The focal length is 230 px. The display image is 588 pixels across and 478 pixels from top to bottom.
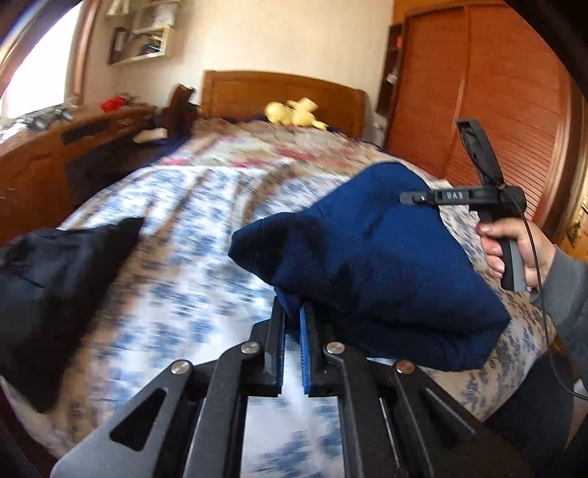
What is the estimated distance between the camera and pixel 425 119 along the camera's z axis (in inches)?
46.88

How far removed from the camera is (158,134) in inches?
47.18

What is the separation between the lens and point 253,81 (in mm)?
1493

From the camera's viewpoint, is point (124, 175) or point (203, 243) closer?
point (203, 243)

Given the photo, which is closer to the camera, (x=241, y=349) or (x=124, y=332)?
(x=241, y=349)

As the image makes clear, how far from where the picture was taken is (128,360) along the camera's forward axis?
0.529 ft

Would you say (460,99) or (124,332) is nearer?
(124,332)

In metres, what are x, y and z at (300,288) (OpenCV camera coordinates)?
(0.004, 0.021, 0.106)

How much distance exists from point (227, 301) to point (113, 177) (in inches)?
43.85

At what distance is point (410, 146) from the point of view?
4.580 ft

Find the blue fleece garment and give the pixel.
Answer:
(371, 257)

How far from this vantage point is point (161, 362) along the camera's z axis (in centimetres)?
17.3

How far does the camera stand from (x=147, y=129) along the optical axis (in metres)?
1.334

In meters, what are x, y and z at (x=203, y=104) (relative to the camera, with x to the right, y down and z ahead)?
(-0.725, -1.139, 1.485)

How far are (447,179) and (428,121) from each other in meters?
0.454

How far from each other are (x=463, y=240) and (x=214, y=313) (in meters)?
0.677

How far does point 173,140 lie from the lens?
3.261 feet

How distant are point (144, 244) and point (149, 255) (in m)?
0.027
